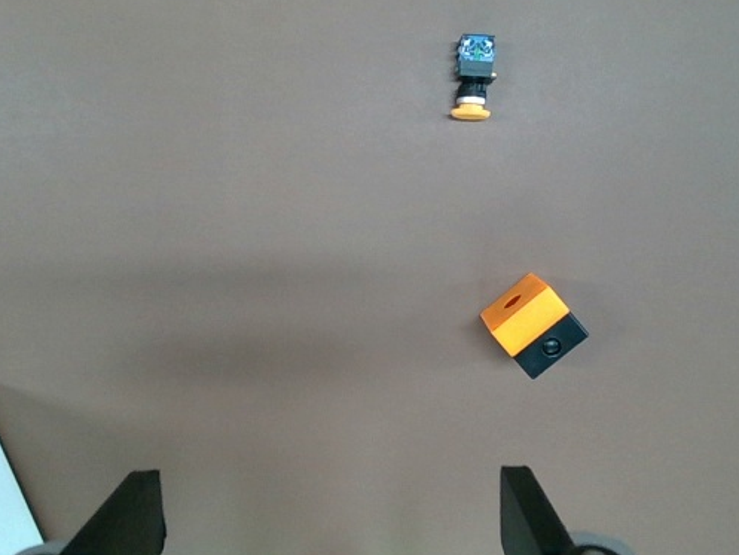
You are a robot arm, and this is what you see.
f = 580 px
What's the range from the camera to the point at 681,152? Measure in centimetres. 58.8 centimetres.
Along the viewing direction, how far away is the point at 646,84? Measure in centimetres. 57.6 centimetres.
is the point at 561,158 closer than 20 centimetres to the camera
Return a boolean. False
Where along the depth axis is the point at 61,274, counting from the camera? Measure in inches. 25.1 inches.
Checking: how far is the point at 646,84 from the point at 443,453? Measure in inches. 17.7 inches.
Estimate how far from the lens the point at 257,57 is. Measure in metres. 0.584 metres.
